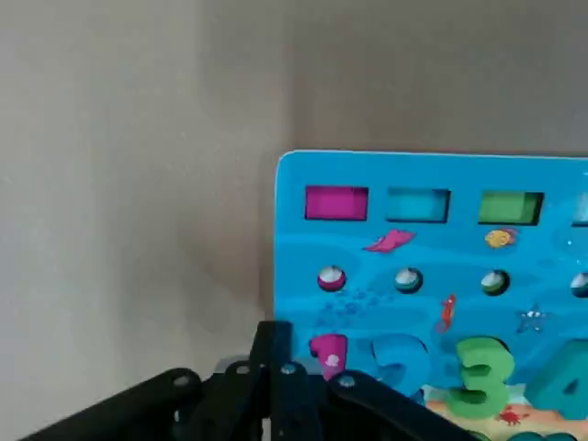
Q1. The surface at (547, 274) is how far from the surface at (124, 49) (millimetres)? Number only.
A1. 186

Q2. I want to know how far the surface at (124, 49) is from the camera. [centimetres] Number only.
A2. 13.0

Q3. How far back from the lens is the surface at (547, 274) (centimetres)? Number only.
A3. 14.4

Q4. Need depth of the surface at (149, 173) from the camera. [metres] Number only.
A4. 0.143

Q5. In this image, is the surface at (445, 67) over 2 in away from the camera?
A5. Yes

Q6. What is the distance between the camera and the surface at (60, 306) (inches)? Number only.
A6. 6.3

